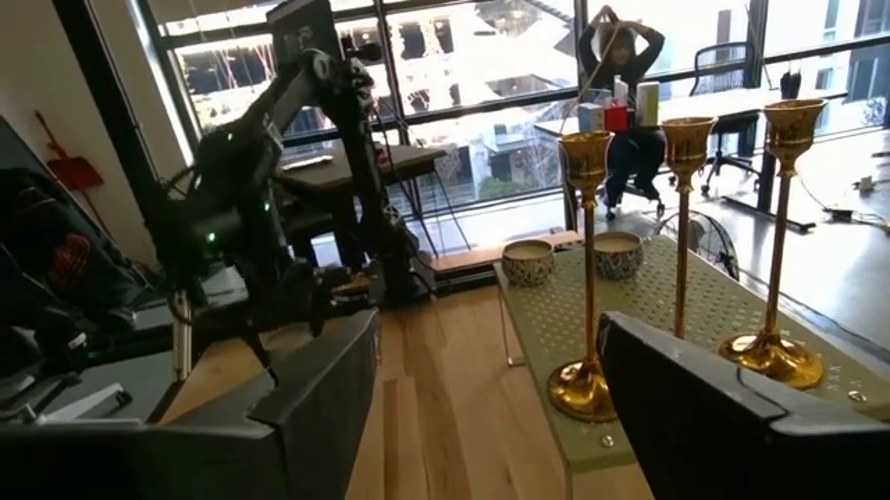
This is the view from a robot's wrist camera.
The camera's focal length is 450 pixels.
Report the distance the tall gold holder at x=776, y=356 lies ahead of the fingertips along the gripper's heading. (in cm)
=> 18.1 cm.
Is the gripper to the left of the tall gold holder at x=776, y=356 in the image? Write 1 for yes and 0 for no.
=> 1
